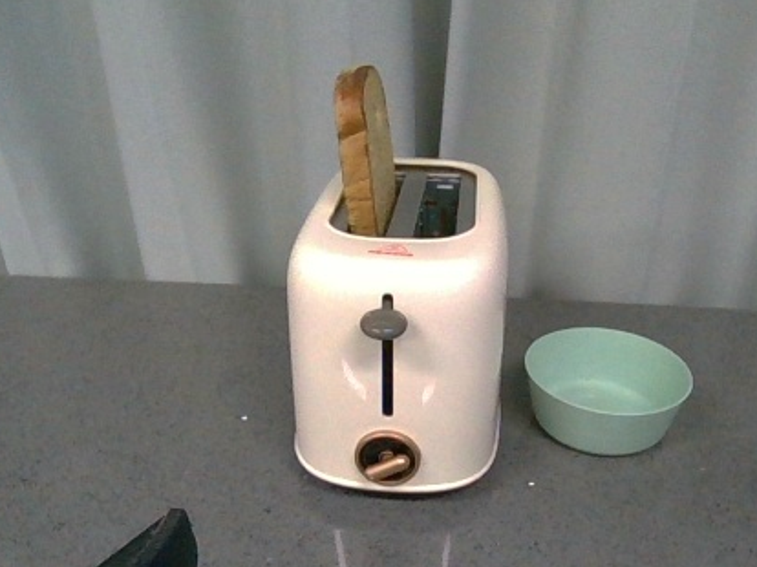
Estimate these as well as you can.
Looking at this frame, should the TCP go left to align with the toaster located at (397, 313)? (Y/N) Y
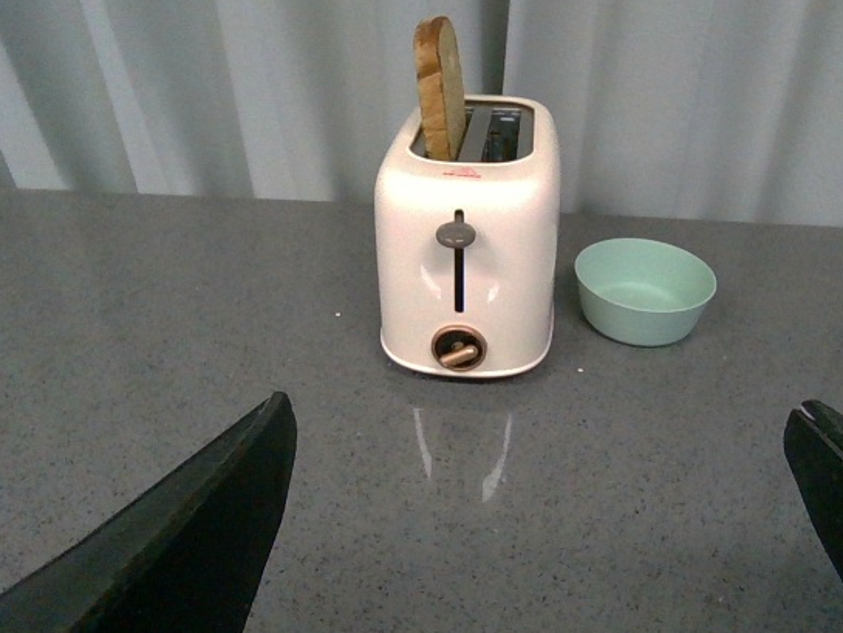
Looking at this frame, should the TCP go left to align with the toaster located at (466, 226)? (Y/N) Y
